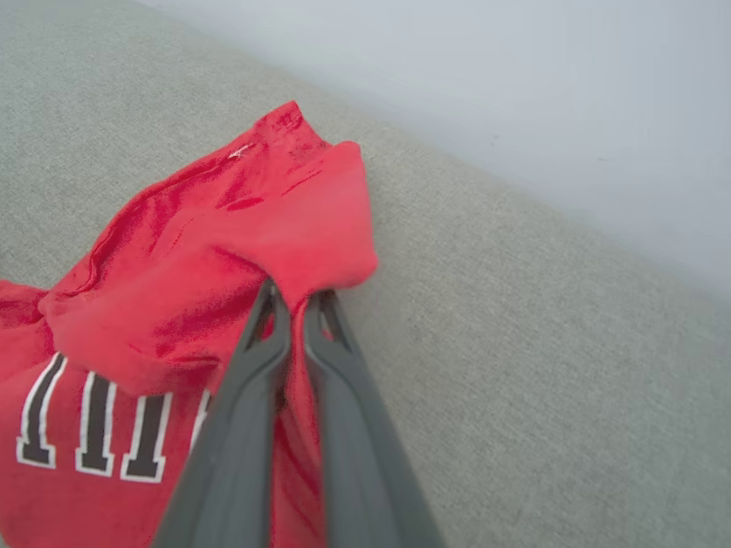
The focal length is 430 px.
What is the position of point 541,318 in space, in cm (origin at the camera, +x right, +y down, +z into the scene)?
(11.2, 2.9, 29.7)

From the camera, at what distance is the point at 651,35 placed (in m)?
0.399

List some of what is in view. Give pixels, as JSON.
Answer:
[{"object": "garment", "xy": [225, 276]}]

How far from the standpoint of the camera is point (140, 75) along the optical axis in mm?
379

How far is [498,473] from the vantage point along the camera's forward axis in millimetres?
232

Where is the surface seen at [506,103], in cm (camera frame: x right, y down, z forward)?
(15.5, -19.2, 50.1)

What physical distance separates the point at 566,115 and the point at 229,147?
0.357 meters

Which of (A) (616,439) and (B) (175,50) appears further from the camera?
(B) (175,50)

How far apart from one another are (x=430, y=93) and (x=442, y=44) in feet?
0.194

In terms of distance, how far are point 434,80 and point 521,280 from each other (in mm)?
317

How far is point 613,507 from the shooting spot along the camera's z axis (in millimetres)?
237

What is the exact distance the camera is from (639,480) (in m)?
0.249

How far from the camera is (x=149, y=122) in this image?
13.17 inches

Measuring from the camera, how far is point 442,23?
47.9cm

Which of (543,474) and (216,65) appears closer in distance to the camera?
(543,474)

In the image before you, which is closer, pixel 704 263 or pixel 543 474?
pixel 543 474

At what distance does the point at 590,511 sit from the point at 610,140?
0.374m

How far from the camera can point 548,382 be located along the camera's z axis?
270 mm
